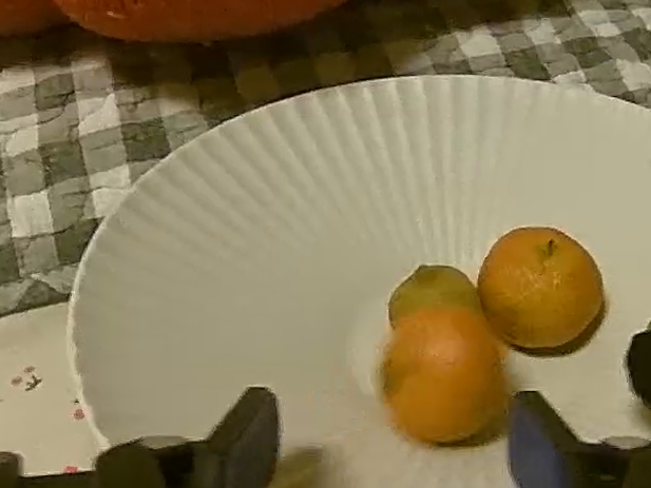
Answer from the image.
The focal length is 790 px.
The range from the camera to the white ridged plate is 234 mm.
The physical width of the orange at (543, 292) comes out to 36 mm.
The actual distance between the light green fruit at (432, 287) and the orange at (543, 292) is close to 31 mm.
